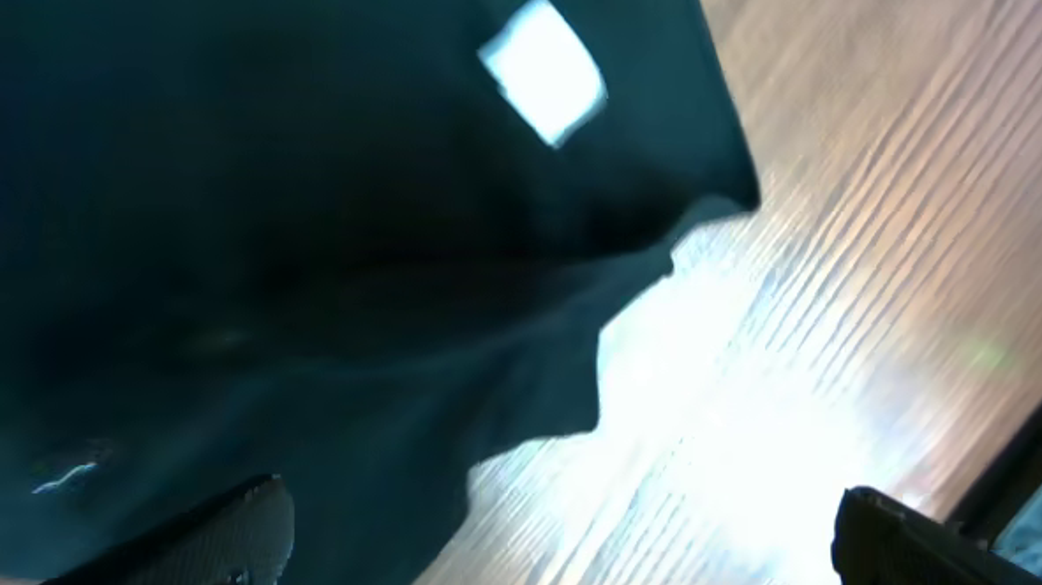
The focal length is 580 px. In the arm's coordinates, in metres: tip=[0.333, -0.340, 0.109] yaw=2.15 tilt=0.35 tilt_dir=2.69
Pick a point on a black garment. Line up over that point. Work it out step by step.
Black garment: at (320, 268)
Spot straight below the gripper: (465, 316)
Offset right in the picture ≈ -0.045 m
Offset up in the picture ≈ 0.020 m
Picture right, in the arm's axes = (cos(yaw), sin(yaw)) = (cos(2.15), sin(2.15)) = (-0.547, 0.837)
Picture up, in the arm's axes = (-sin(yaw), cos(yaw)) = (-0.837, -0.547)
Move = offset right × picture right + offset up × picture up = -0.045 × (-0.547, 0.837) + 0.020 × (-0.837, -0.547) = (0.008, -0.049) m
Target = tip + move = (0.333, -0.340) + (0.008, -0.049) = (0.341, -0.389) m
Length of the move = √(0.008² + (-0.049)²) = 0.050 m
Lined up before the move (within 0.02 m)? 0.050 ≥ 0.02, so no
